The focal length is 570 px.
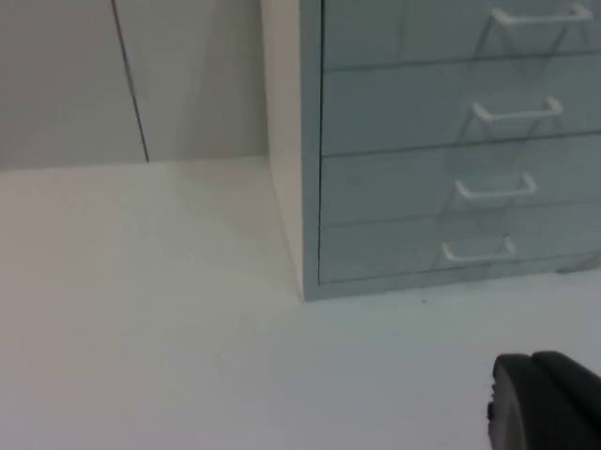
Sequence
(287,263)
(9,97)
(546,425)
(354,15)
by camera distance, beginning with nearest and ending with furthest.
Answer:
(546,425)
(354,15)
(287,263)
(9,97)

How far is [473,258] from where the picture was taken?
58.1 centimetres

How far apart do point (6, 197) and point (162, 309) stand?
0.987ft

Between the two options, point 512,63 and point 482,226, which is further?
point 482,226

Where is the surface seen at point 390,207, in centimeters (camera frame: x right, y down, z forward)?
(7.8, -2.5, 52.3)

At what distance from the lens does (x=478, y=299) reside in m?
0.589

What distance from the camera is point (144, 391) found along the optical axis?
1.643 feet

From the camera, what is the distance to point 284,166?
23.65 inches

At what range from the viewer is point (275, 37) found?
0.552m

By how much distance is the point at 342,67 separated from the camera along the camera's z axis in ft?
1.400

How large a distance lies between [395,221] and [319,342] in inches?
5.30

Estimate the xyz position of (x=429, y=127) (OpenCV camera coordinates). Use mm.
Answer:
(103, -89, 474)

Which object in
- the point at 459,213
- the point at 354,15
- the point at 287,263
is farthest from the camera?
the point at 287,263

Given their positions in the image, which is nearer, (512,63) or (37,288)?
(512,63)

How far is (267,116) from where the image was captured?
2.522ft

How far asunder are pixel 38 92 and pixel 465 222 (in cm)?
52.7

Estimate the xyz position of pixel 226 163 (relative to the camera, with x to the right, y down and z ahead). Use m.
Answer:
(-0.107, -0.099, 0.792)

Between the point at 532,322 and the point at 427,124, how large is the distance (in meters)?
0.234

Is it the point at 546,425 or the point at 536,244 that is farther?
the point at 536,244

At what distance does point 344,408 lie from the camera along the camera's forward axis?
19.23 inches

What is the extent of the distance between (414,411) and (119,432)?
24.3 cm

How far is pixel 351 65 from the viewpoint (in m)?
0.426

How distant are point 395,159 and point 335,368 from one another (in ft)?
0.636
